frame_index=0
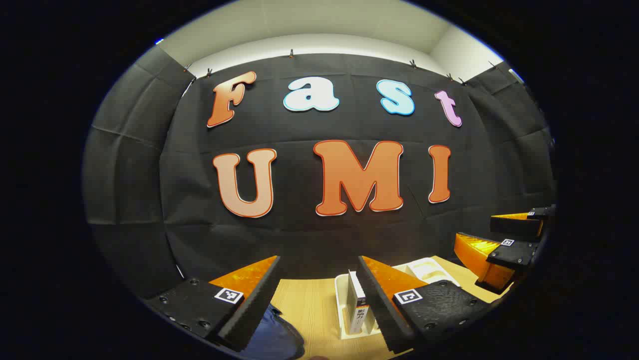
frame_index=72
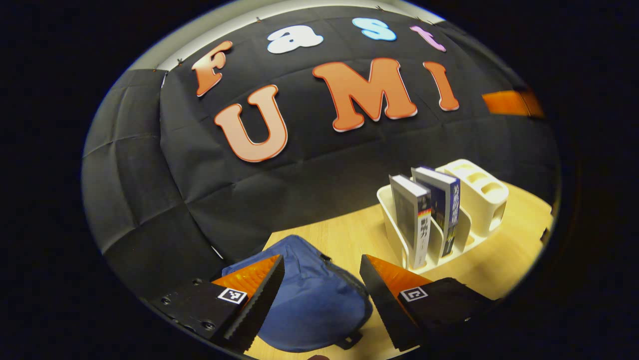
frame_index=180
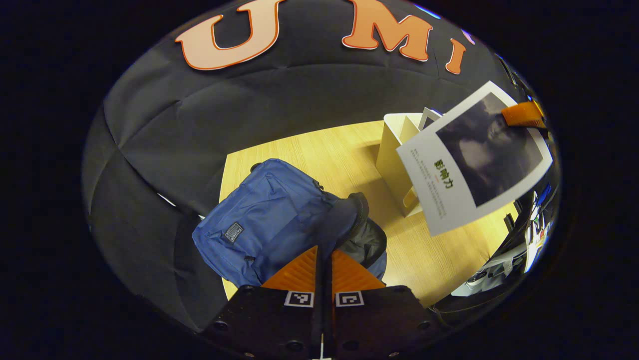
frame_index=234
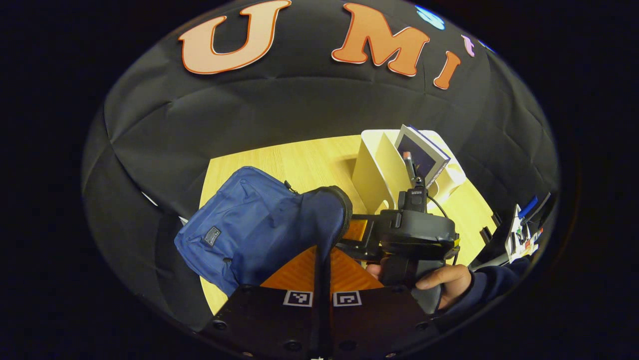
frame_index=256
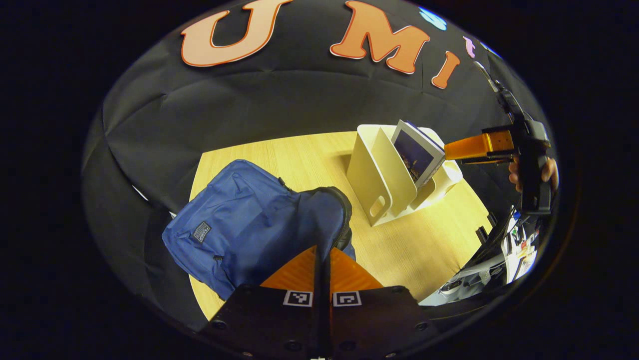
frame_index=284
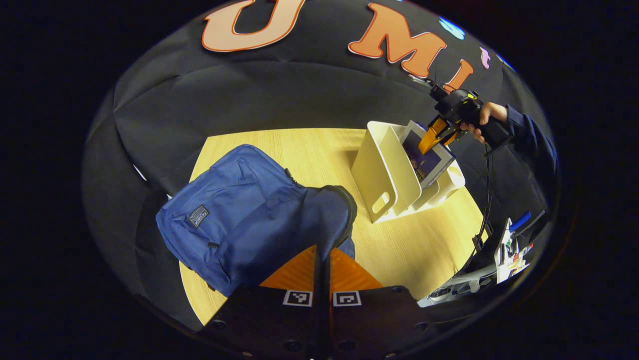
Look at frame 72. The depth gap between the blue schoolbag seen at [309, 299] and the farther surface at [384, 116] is 25.6cm.
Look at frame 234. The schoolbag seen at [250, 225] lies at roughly 30.2cm from the camera.
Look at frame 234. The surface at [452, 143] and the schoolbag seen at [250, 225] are 112.5cm apart.
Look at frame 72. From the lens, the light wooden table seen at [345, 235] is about 56.9cm away.
